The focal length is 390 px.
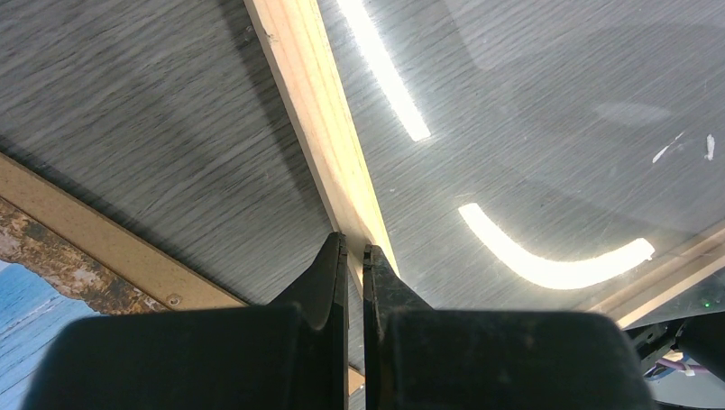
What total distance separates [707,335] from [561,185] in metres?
0.226

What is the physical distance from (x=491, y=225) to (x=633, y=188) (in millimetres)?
105

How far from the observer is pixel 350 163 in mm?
139

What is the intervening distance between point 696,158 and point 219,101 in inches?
11.28

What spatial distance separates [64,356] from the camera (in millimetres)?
32

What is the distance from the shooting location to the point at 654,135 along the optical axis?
21.8 centimetres

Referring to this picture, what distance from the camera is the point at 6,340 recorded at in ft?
0.432

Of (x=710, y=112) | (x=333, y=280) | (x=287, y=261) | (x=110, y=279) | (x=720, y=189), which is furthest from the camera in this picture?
(x=720, y=189)

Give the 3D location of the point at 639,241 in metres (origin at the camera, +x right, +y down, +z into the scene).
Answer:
(0.192, 0.026, 0.264)

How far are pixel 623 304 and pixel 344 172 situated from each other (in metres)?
0.263

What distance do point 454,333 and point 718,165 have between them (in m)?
0.325

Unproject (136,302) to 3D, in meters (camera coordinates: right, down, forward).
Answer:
(-0.082, 0.035, 0.142)

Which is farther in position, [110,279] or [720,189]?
[720,189]

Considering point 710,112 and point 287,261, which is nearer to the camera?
point 287,261

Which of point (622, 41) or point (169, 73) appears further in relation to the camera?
point (622, 41)

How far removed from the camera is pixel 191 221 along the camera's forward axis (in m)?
0.141

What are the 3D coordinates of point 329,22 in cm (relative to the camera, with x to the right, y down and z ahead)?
(-1.1, -6.0, 12.8)

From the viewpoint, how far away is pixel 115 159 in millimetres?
123

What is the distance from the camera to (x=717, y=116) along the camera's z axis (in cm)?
23.3

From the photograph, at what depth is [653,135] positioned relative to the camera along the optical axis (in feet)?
0.714

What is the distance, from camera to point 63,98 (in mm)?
110

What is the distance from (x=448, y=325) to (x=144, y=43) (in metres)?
0.119

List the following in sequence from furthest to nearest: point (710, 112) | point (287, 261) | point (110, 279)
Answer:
point (710, 112)
point (287, 261)
point (110, 279)
